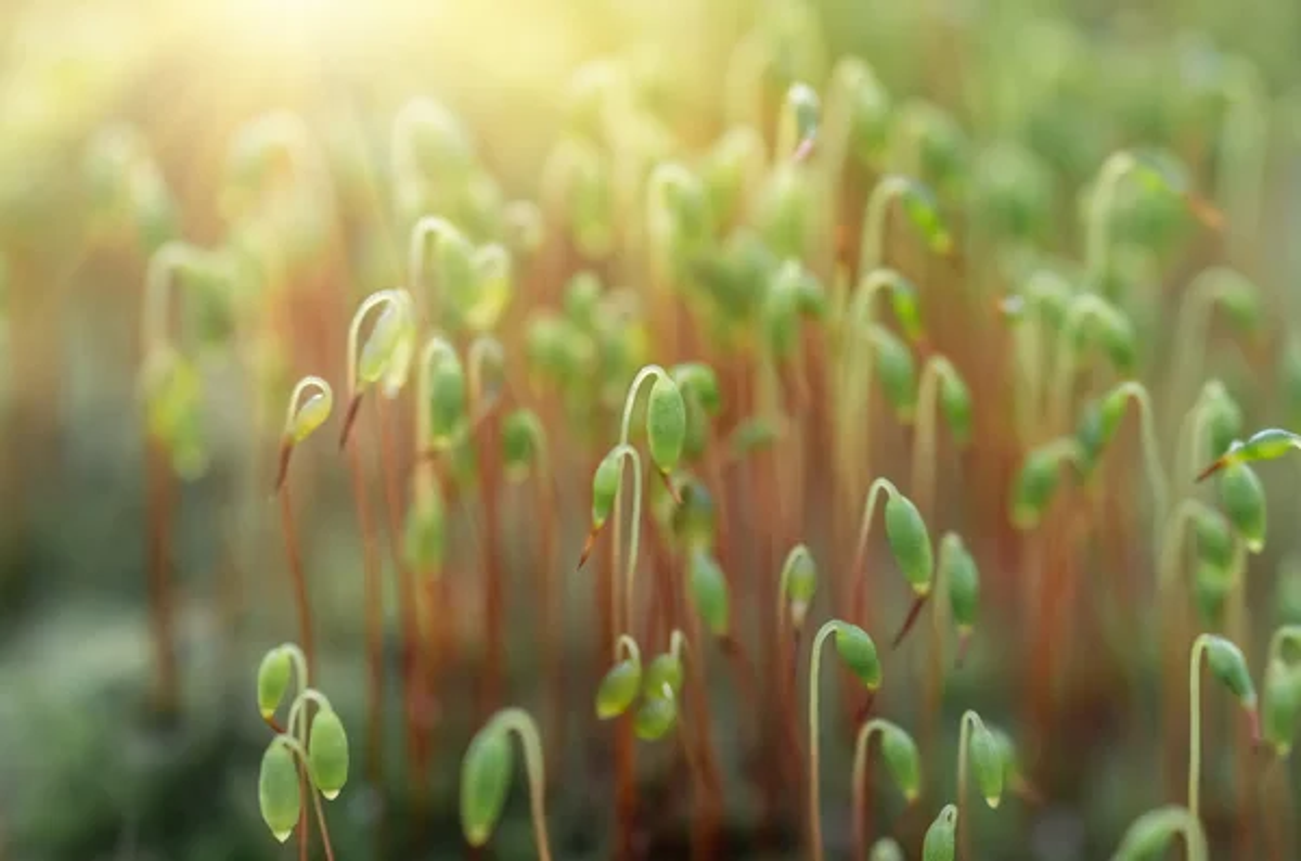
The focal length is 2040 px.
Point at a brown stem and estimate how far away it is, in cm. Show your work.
Location: (161, 580)
Edge pixels: (152, 439), (168, 714)
Size in the image = √((168 - 152)² + (714 - 439)²) = 275 px
Actual size ≈ 1.8 cm
Distance = focal length · actual size / size in the image = 2040 · 1.8 / 275 = 13.4 cm
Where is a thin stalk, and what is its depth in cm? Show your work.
Location: (402, 597)
Edge pixels: (380, 397), (419, 810)
Size in the image = √((419 - 380)² + (810 - 397)²) = 415 px
Actual size ≈ 2.5 cm
Distance = focal length · actual size / size in the image = 2040 · 2.5 / 415 = 12.3 cm
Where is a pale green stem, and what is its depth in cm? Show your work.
Location: (636, 497)
Edge pixels: (619, 630), (647, 365)
Size in the image = √((647 - 619)² + (630 - 365)²) = 266 px
Actual size ≈ 1.3 cm
Distance = focal length · actual size / size in the image = 2040 · 1.3 / 266 = 10.0 cm
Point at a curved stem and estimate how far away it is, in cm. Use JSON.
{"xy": [632, 538], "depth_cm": 10.6}
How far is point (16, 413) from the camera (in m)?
0.160
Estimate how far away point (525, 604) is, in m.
0.147
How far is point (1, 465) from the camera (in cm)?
15.9
